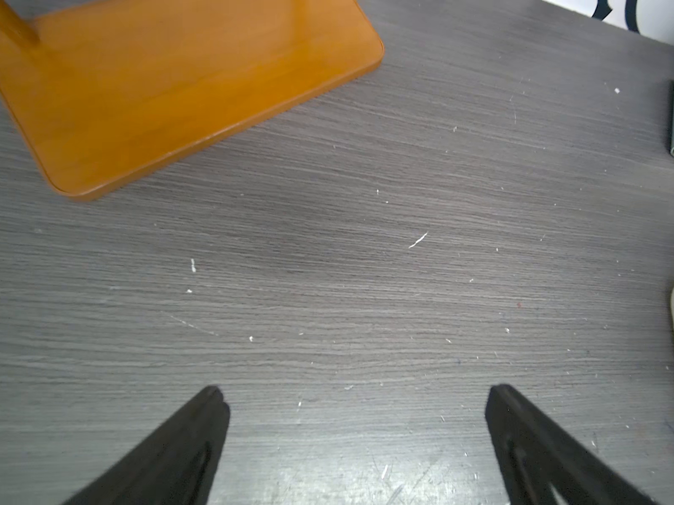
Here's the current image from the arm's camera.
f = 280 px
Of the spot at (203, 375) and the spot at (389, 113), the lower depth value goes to the spot at (203, 375).
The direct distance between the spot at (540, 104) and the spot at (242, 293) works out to 15 in.
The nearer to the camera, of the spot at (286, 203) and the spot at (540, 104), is the spot at (286, 203).
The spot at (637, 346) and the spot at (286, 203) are 15 in apart.
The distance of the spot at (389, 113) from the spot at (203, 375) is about 10 in.
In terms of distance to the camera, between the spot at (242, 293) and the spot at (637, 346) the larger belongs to the spot at (637, 346).
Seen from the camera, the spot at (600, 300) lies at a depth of 11 in.
